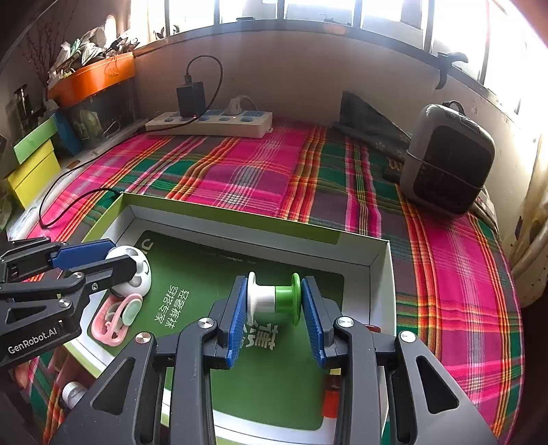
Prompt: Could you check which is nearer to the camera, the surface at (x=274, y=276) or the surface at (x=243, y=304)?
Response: the surface at (x=243, y=304)

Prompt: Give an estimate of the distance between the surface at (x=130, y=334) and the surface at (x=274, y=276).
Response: 12.3 centimetres

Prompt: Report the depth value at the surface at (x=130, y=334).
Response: 11.7 centimetres

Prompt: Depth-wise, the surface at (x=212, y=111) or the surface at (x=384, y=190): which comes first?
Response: the surface at (x=384, y=190)

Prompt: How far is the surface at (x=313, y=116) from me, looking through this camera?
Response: 36.9 centimetres

